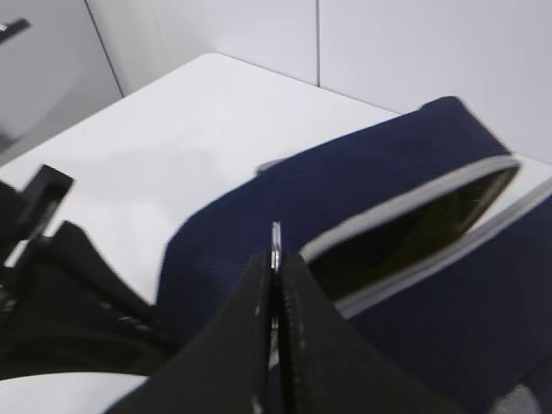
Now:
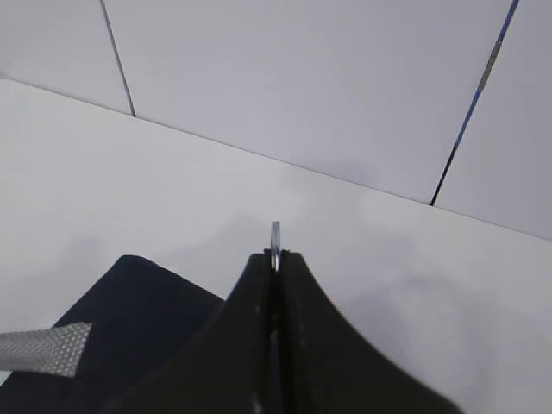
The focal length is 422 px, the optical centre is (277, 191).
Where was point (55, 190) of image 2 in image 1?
[256, 136]
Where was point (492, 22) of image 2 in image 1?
out of view
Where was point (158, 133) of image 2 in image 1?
[337, 101]
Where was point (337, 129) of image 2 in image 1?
[521, 101]
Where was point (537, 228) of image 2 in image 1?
out of view
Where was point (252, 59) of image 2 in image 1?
[446, 31]
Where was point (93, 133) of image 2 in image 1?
[284, 97]
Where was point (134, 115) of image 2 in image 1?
[318, 85]
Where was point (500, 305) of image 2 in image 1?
out of view
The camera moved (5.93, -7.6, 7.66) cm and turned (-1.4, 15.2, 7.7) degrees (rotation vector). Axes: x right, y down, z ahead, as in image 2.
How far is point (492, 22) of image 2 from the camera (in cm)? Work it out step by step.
Same point in image 1: out of view, so can't triangulate
Depth ~ 32.8 cm
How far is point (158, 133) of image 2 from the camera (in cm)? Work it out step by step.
Same point in image 1: (337, 101)
Lens distortion: small
Without the rotation = (337, 101) rotated by (1.4, -15.2, -7.7) degrees = (211, 90)
Parallax in x = 211 - 158 = 53 px
Pixels from centre = 211 - 277 = -66 px
Depth = (focal length * move right - pixels from centre * move ahead) / parallax = (422 * 5.93 - (-66) * 7.66) / 53 = (2502.46 - (-505.56)) / 53 = 3008.02 / 53 = 56.8 cm
